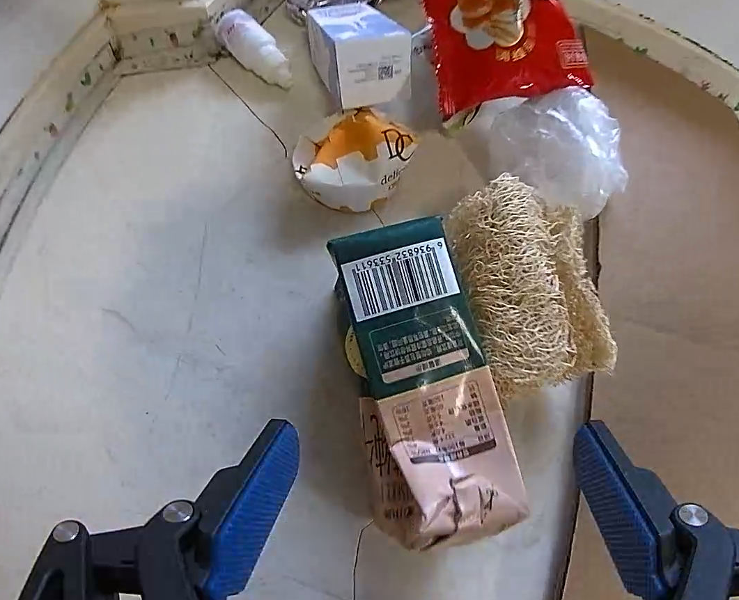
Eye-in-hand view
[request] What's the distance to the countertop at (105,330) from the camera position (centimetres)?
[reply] Roughly 17.0 centimeters.
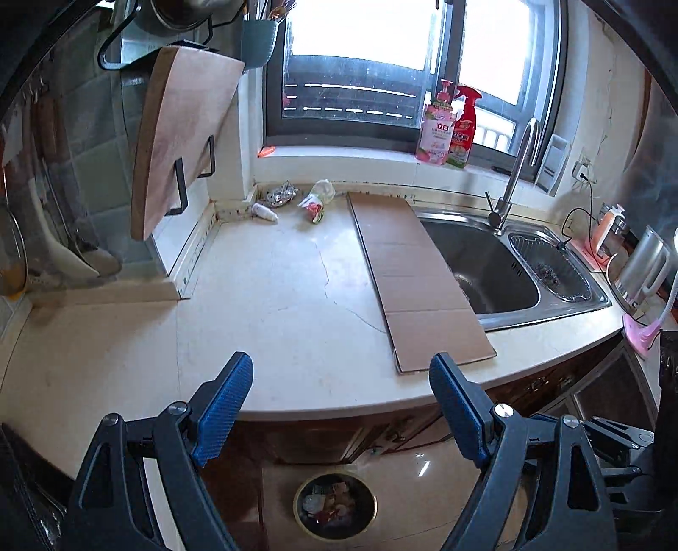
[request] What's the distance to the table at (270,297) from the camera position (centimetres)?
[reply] Roughly 39.4 centimeters.
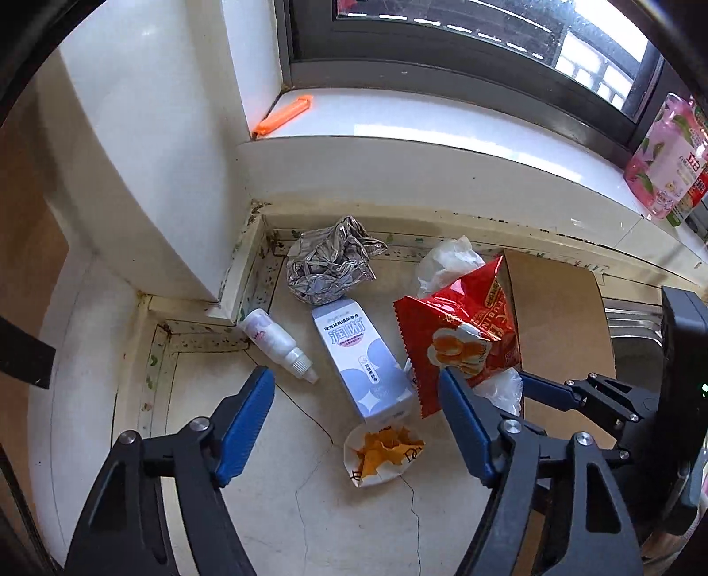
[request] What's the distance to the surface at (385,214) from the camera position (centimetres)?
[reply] Roughly 19.9 centimeters.
